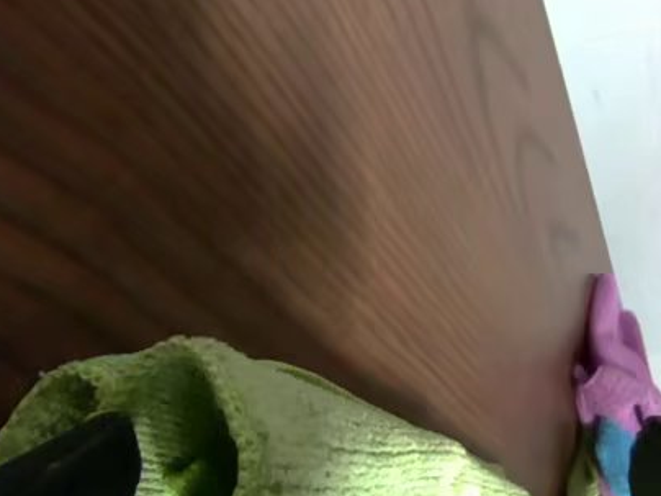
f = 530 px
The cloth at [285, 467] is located 0.017 metres from the end effector's fingertips.
